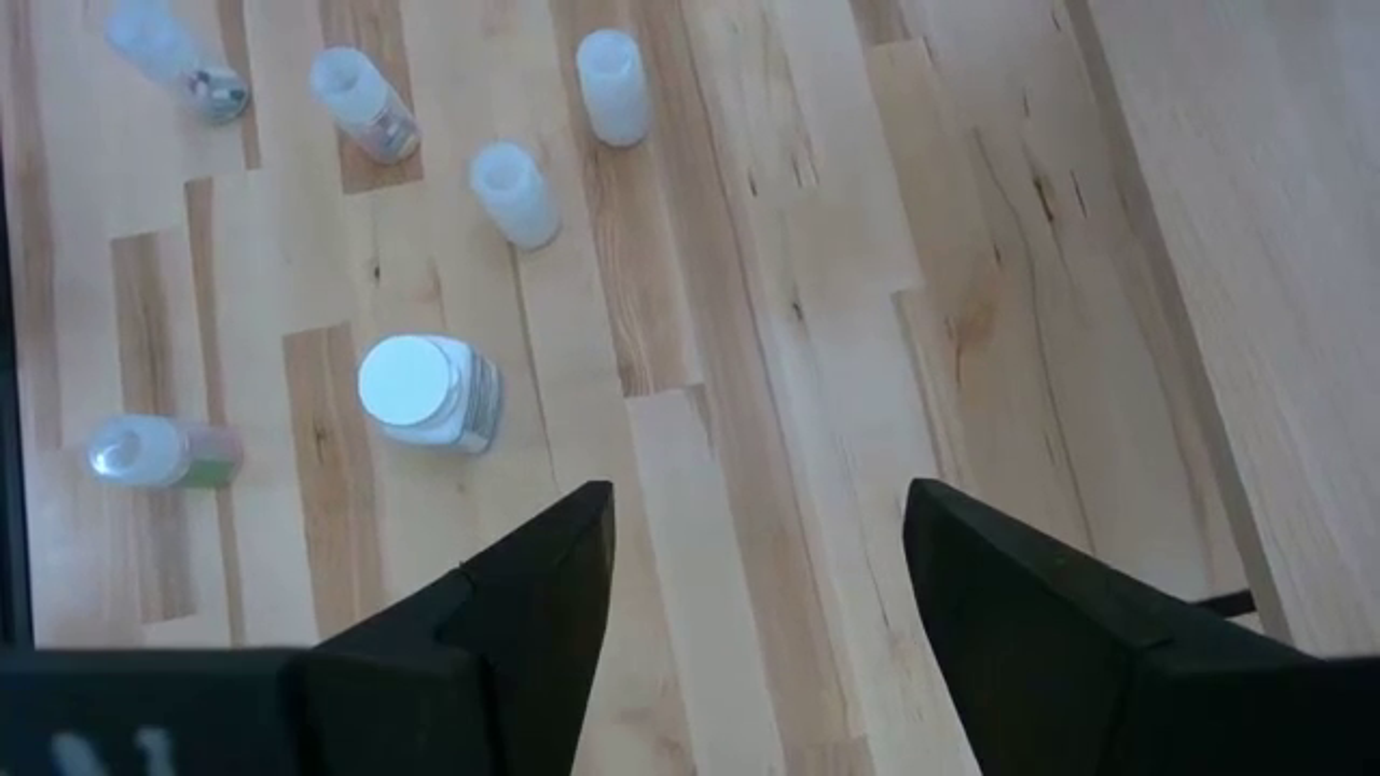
(1) width of the white labelled bottle at (371, 115), in cm?
Solution: Roughly 3.1 cm.
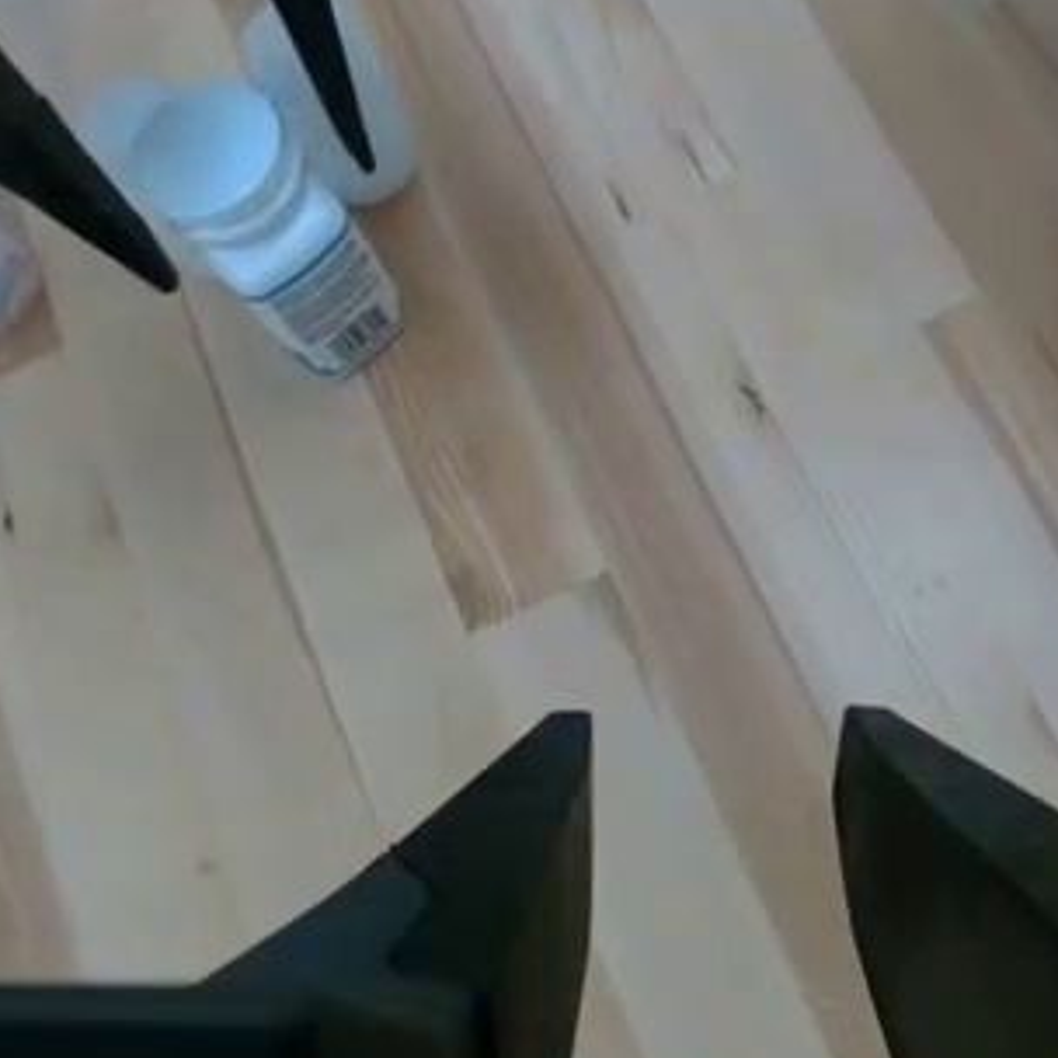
(2) width of the white bottle at (217, 165), in cm?
Solution: Roughly 3.5 cm.
